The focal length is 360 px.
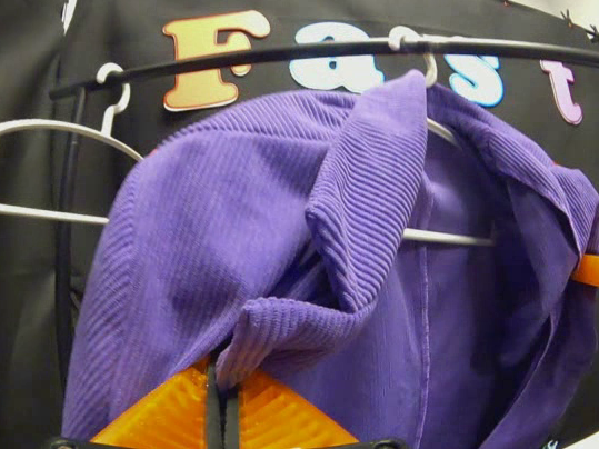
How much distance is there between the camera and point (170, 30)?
778 mm

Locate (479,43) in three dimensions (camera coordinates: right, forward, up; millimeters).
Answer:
(169, 245, 168)

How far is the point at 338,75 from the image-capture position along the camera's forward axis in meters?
0.775

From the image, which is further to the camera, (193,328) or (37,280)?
(37,280)

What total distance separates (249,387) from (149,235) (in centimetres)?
8.4

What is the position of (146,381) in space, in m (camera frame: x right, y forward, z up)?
(-0.059, 0.124, -0.076)

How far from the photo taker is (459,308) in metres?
0.246

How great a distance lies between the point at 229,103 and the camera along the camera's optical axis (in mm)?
745

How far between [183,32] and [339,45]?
0.727m

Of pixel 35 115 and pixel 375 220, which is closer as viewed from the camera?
pixel 375 220

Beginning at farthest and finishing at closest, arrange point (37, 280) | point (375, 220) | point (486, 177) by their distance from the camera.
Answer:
point (37, 280)
point (486, 177)
point (375, 220)

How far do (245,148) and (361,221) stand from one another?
6.9cm

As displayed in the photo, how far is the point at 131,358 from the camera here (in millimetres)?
125

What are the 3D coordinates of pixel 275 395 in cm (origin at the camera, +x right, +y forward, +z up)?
(-0.6, 11.3, -6.9)

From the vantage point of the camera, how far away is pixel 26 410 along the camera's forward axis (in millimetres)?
485

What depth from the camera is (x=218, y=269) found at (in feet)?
0.472

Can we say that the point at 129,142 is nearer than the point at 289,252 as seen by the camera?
No

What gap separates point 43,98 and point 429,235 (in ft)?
3.038

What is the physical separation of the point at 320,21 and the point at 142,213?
0.896 m

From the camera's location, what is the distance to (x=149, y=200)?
148 millimetres

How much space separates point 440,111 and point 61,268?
38.7cm

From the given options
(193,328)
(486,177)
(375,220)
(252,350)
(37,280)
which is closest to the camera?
(252,350)

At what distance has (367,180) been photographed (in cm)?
17.0
